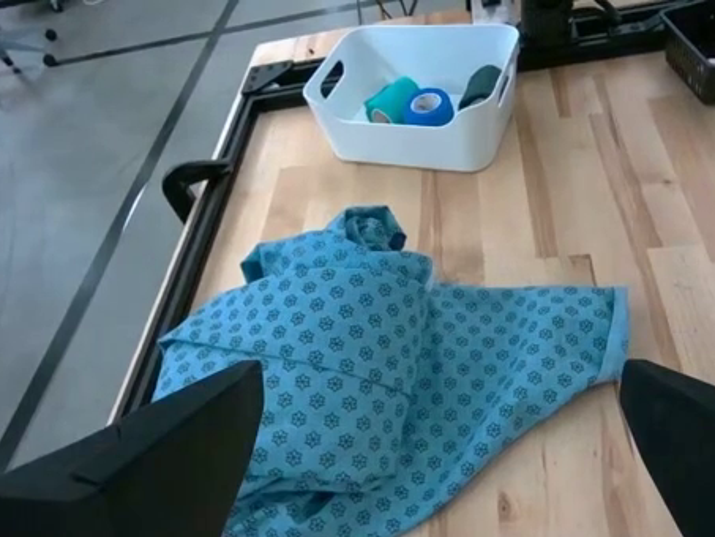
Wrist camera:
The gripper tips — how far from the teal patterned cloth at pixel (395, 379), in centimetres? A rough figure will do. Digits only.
23

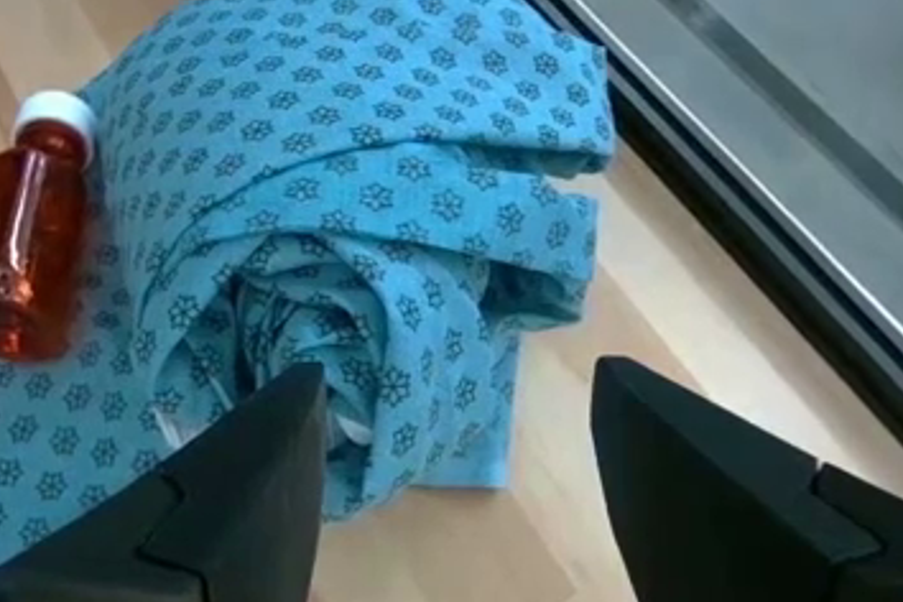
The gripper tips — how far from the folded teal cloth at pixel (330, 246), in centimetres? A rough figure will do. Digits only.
11

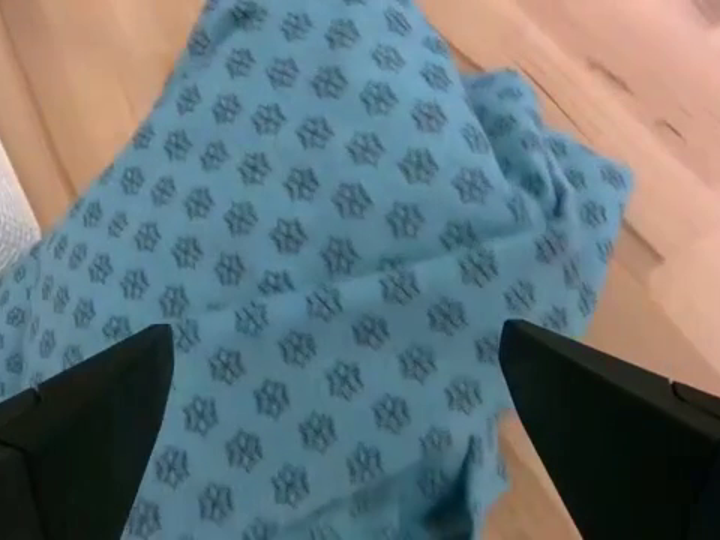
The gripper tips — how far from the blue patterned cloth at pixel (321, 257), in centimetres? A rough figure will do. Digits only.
5

